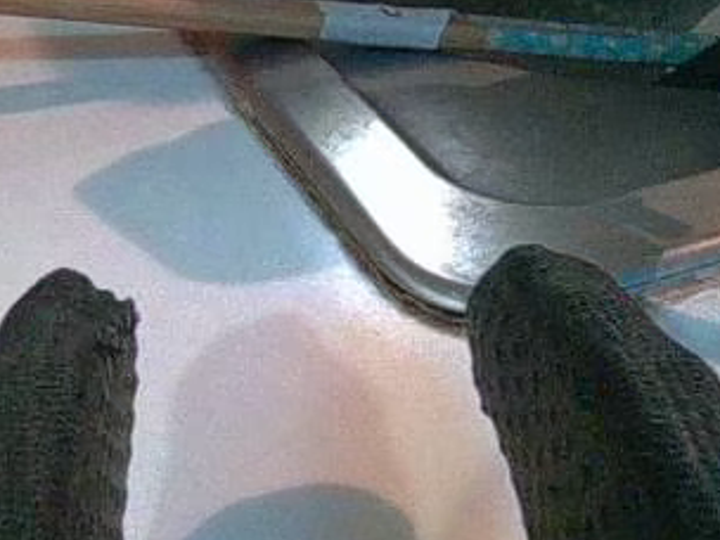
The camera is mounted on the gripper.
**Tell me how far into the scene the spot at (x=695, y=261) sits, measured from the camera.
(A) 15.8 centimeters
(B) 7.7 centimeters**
(A)

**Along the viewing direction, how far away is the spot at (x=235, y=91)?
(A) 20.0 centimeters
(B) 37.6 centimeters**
(A)

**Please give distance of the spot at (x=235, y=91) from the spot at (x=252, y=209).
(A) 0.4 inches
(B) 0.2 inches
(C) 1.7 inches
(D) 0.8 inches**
(C)

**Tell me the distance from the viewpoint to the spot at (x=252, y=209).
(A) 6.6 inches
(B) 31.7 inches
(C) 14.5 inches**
(A)

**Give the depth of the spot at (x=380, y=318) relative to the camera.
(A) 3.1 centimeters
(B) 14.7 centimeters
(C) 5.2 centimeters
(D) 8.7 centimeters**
(B)

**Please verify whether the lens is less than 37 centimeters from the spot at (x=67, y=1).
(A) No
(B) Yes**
(B)

